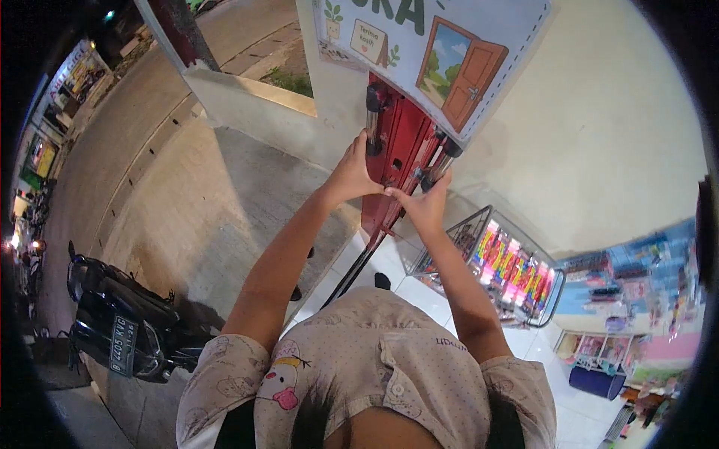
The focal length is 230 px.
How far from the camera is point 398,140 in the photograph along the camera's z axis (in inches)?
13.22

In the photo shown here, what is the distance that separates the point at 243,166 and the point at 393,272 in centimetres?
144.9

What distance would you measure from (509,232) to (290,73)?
118.60 inches

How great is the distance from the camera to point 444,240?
0.413 m

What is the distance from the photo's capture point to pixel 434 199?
0.400 meters

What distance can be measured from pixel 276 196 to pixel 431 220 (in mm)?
1448

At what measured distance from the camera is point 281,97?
1.055 metres

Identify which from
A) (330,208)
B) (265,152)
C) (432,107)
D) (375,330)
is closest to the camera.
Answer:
(432,107)

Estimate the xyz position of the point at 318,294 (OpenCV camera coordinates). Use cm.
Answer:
(-25.8, 37.0, 133.6)

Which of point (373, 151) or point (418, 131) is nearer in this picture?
point (418, 131)

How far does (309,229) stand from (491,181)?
2.153 ft

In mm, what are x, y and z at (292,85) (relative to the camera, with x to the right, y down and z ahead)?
(-828, -1780, 2289)

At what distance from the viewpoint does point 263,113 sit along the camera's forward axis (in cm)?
128.4

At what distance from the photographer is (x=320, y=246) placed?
1522 mm

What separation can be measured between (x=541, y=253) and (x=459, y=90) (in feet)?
2.601

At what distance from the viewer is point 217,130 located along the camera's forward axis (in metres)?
1.856

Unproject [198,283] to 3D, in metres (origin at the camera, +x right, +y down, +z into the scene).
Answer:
(-1.260, 0.400, 1.433)

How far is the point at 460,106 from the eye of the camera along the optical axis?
0.594ft

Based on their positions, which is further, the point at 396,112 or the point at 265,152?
the point at 265,152

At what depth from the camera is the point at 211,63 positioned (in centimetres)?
120.1

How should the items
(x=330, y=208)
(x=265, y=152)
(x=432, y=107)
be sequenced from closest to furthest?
1. (x=432, y=107)
2. (x=330, y=208)
3. (x=265, y=152)

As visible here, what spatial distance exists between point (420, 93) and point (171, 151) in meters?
3.080

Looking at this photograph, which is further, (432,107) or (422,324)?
(422,324)
